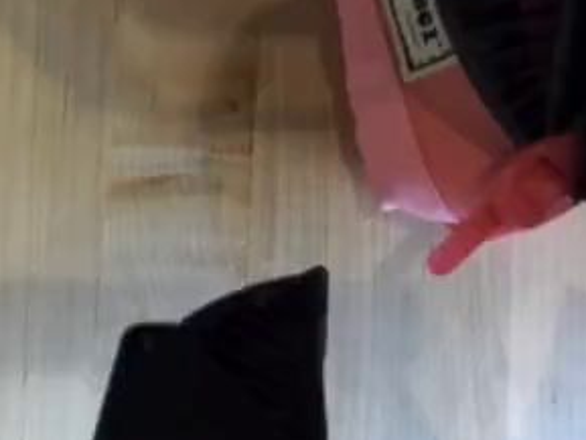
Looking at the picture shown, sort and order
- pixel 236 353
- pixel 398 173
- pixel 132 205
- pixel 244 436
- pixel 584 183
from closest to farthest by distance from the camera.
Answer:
pixel 244 436
pixel 236 353
pixel 584 183
pixel 398 173
pixel 132 205

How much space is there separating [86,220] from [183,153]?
0.038 meters

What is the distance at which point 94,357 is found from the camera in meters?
0.234

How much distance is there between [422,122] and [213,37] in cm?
8.5

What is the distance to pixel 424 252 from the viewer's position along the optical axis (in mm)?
252

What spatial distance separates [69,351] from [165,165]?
0.218 ft

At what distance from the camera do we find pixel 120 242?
240 mm

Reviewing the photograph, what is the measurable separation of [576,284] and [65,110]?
184 millimetres

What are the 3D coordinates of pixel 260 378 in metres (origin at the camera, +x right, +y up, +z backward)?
(-0.006, -0.030, -0.137)

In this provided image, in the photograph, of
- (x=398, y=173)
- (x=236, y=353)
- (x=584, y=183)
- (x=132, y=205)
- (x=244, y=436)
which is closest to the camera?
(x=244, y=436)

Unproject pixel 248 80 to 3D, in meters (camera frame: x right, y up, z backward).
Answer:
(-0.015, 0.047, -0.253)

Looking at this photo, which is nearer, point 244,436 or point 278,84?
point 244,436

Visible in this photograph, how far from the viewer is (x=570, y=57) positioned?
0.529ft

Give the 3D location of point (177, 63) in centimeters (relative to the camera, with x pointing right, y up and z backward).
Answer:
(-3.8, 5.2, -25.1)

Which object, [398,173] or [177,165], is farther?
[177,165]

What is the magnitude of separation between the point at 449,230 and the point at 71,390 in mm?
134

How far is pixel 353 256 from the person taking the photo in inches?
9.79

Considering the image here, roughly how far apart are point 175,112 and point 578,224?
0.147 m

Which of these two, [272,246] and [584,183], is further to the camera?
[272,246]

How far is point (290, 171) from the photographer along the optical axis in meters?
0.251

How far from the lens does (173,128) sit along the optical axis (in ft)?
0.813

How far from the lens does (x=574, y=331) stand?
0.254m

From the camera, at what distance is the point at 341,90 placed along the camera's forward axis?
0.257 meters
